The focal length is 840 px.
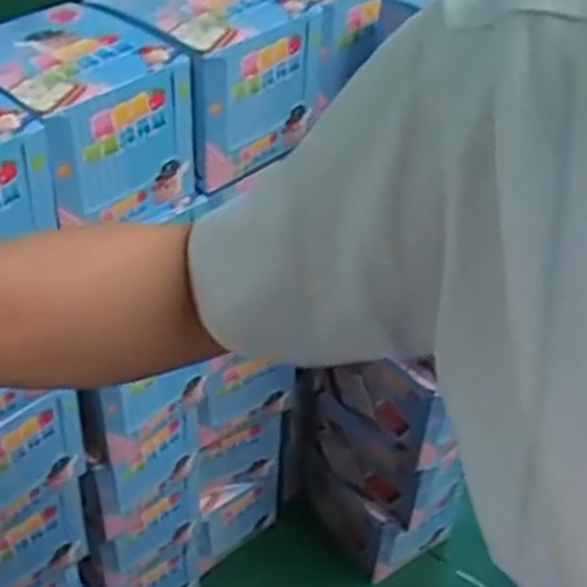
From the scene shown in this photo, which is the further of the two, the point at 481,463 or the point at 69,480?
the point at 69,480

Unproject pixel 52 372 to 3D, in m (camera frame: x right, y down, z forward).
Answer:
(-0.113, 0.037, 0.386)

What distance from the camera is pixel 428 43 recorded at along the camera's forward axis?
0.284 metres

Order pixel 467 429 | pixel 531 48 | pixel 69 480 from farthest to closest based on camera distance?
1. pixel 69 480
2. pixel 467 429
3. pixel 531 48

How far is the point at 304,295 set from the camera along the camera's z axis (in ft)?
1.209

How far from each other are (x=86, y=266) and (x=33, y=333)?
0.040 m

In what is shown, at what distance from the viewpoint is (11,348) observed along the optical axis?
361 mm

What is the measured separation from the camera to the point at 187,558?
1.109 metres

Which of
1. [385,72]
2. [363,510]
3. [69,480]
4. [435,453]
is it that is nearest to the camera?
[385,72]

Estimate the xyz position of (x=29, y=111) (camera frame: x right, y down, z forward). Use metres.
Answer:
(-0.192, -0.133, 0.598)

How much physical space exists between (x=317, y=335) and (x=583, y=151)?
173mm

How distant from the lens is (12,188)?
1.947ft

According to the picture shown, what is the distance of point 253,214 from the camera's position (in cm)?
37.4

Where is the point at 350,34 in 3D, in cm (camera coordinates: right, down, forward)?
(5.5, -25.6, 83.4)

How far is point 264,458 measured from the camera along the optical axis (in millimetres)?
1139

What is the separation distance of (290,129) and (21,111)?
290 mm

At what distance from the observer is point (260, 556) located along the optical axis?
1.222 metres

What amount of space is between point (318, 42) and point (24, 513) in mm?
530

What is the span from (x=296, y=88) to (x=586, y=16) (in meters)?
0.565

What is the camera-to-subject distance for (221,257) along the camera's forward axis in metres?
0.383

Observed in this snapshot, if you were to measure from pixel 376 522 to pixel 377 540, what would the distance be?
3.3 cm

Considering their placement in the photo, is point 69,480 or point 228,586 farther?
point 228,586

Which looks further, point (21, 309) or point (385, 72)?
point (21, 309)
